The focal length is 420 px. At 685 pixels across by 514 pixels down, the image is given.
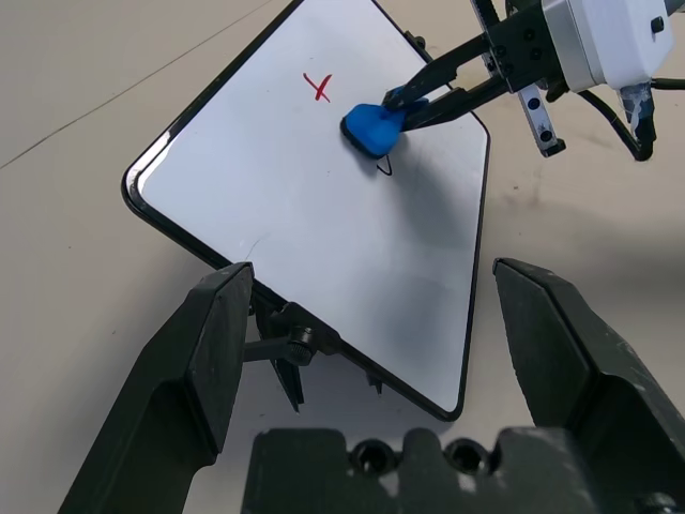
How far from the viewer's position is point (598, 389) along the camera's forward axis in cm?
7.1

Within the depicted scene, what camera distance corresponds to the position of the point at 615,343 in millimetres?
76

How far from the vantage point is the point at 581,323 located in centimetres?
8.1

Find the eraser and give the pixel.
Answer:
[373,127]

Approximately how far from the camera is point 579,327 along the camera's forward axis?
8.1cm
